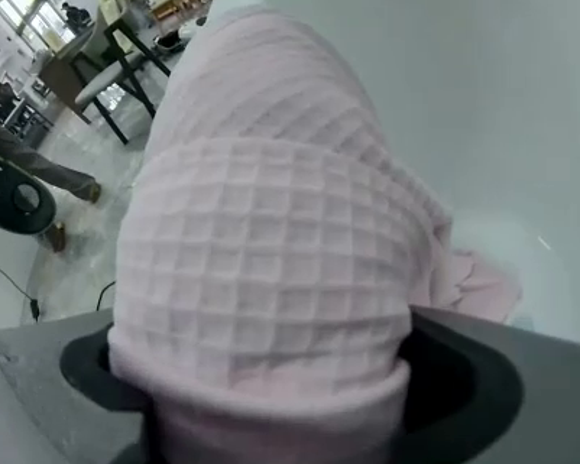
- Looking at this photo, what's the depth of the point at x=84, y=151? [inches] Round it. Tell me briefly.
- The point at x=84, y=151 lies at roughly 56 in from the camera.
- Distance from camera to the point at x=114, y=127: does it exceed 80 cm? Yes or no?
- Yes.
